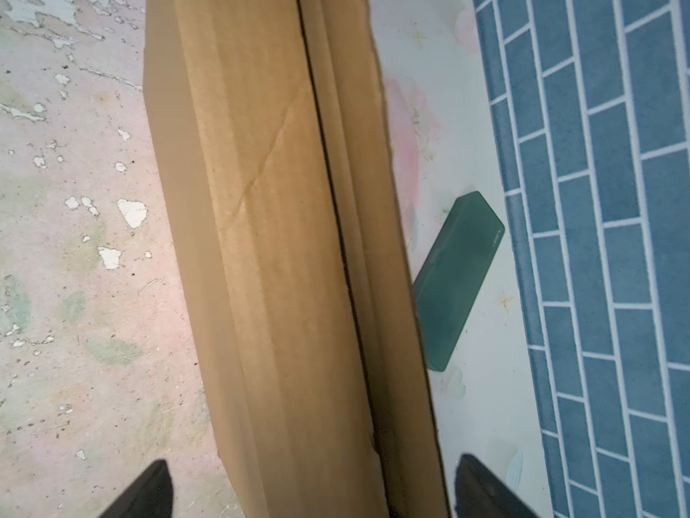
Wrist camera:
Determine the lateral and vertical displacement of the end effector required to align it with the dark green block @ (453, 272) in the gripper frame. right 0.167 metres, then down 0.079 metres
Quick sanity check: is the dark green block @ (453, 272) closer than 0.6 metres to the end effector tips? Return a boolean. true
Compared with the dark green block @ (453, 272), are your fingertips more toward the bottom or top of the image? bottom
